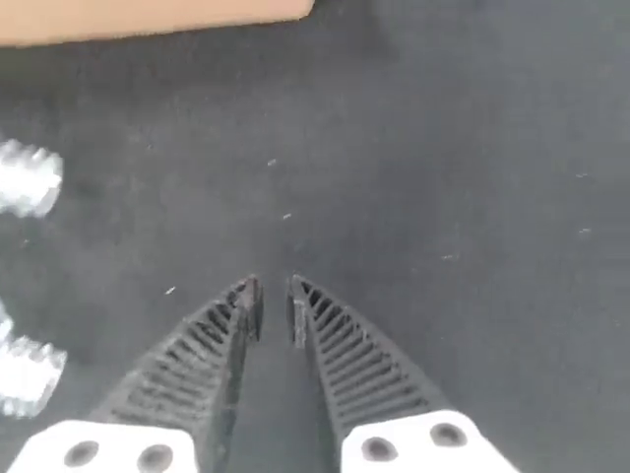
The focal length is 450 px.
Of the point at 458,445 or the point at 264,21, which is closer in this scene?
the point at 458,445

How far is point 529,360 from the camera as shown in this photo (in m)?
0.184

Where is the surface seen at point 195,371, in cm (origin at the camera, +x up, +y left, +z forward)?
(-2.8, 2.3, 9.0)

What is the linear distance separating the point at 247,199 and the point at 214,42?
59 millimetres

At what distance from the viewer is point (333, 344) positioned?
0.101m

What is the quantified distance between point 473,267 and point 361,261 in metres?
0.048

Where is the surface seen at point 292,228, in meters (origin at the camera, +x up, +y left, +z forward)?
(0.001, 0.006, 0.167)

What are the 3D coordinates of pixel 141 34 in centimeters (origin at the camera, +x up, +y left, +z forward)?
(6.9, 5.9, 15.8)

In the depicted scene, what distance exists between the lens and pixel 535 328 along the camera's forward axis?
186 mm

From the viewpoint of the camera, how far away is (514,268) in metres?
0.186

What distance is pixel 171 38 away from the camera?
0.161 metres

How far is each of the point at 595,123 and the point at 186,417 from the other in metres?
0.211

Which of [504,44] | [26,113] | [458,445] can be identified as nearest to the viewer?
[458,445]

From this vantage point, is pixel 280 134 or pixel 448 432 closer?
pixel 448 432

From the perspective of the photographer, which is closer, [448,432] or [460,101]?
[448,432]

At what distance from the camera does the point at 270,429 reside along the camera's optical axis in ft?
0.519

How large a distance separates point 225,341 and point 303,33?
0.126 m

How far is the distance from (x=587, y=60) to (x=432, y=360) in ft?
0.506

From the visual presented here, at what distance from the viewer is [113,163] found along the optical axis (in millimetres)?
153

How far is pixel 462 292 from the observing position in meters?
0.180

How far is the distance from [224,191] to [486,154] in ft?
0.361

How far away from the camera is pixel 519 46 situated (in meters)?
0.197

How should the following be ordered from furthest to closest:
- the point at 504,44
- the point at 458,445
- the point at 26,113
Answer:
the point at 504,44
the point at 26,113
the point at 458,445
